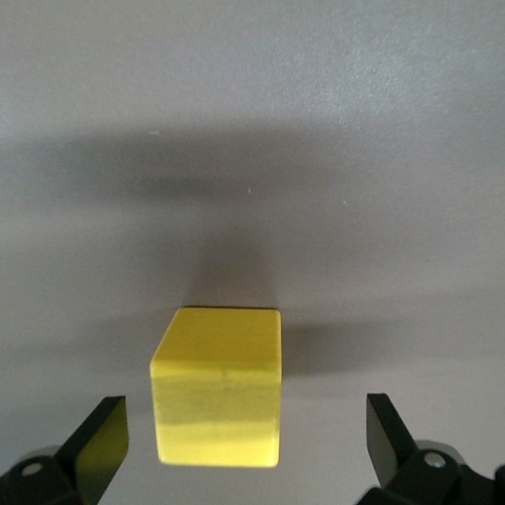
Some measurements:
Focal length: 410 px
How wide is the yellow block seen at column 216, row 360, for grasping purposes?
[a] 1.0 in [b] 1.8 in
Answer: [b] 1.8 in
